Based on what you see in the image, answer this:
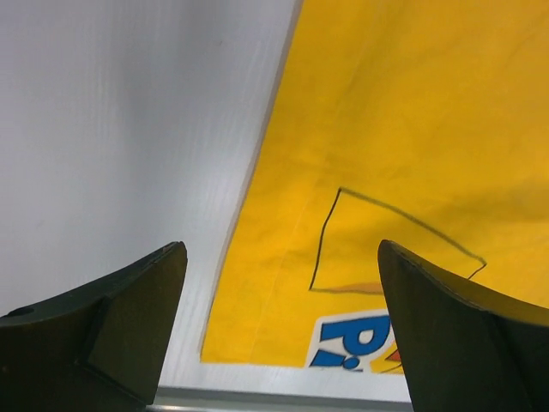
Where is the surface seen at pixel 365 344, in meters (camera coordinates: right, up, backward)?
(0.082, -0.130, -0.315)

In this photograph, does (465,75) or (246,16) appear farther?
(465,75)

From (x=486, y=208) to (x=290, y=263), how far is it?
0.16 metres

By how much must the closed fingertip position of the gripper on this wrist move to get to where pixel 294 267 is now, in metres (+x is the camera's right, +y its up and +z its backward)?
(0.011, -0.028, -0.112)

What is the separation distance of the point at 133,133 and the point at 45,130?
0.165ft

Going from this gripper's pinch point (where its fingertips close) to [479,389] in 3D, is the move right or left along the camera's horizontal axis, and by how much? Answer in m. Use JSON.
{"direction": "right", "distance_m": 0.043}

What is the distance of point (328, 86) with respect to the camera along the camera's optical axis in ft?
0.66

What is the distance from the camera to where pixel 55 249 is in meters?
0.23

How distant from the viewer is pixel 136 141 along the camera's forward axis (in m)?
0.20

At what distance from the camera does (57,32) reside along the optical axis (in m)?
0.17

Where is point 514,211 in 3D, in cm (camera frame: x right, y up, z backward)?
(18.4, -0.4, -25.9)

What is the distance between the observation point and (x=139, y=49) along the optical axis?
0.594ft

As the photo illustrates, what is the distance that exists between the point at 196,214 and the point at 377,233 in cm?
13.6

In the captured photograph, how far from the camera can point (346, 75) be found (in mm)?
198

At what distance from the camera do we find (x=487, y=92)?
21.2 centimetres

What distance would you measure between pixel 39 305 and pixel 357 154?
18.9 cm

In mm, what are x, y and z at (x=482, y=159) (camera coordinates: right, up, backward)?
(144, 33, -234)

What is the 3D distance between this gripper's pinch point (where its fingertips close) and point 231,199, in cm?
9.0

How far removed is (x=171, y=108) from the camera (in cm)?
19.7

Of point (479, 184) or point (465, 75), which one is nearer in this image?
point (465, 75)

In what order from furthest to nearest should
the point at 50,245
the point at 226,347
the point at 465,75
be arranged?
the point at 226,347 → the point at 50,245 → the point at 465,75

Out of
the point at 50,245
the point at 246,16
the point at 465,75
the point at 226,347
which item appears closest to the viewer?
the point at 246,16

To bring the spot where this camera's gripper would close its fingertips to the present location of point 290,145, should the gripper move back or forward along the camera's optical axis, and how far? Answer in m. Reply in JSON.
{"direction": "forward", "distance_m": 0.066}

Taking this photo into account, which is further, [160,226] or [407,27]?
[160,226]

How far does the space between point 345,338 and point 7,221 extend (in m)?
0.28

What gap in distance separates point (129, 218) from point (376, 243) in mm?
181

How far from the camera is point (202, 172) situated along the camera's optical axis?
21.7 cm
